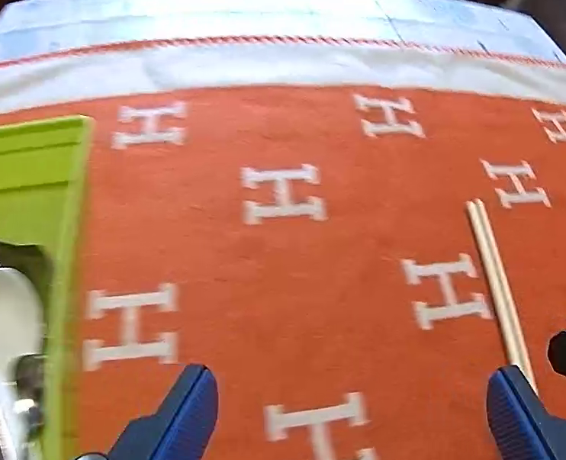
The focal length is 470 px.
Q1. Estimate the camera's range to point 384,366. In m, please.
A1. 0.225 m.

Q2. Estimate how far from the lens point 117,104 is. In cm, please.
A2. 32.6 cm.

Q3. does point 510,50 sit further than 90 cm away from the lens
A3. No.

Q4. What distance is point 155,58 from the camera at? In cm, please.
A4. 36.3 cm.

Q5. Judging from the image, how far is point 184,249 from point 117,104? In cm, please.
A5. 14.2 cm.

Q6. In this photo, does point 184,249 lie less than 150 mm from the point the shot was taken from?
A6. No.

